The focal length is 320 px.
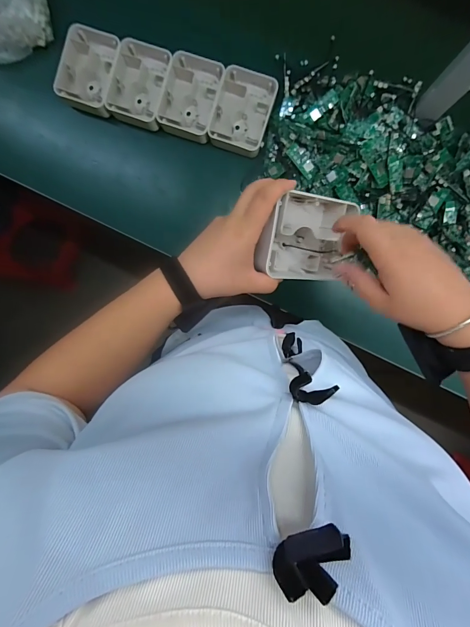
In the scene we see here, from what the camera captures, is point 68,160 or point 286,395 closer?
point 286,395

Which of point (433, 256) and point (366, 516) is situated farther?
point (433, 256)

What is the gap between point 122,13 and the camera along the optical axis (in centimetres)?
55.8

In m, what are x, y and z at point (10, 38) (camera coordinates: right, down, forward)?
(-0.403, -0.493, 0.566)

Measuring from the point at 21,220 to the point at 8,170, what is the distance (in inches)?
17.51

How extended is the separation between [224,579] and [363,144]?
0.58m

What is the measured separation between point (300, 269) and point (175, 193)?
13.79 inches

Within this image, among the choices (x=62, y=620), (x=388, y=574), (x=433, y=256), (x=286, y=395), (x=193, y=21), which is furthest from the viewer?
(x=193, y=21)

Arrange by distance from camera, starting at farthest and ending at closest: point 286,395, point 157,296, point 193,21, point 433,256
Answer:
point 193,21
point 157,296
point 433,256
point 286,395

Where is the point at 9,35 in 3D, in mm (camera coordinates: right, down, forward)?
(-402, -496, 563)

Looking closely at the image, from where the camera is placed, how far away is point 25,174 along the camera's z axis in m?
0.61

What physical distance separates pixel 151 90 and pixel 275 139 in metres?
0.25

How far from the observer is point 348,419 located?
23.1 centimetres

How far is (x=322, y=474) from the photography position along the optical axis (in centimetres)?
18.8

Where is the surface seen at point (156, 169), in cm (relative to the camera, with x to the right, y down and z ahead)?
(-15.3, -28.2, 61.9)

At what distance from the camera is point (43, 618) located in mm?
133

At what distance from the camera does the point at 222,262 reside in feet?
1.12

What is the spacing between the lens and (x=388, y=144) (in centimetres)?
51.6

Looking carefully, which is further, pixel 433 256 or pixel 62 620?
pixel 433 256

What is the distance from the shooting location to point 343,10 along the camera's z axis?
1.907 feet

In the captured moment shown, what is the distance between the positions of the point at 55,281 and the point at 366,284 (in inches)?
47.66

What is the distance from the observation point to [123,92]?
23.02 inches

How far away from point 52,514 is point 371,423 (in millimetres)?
206
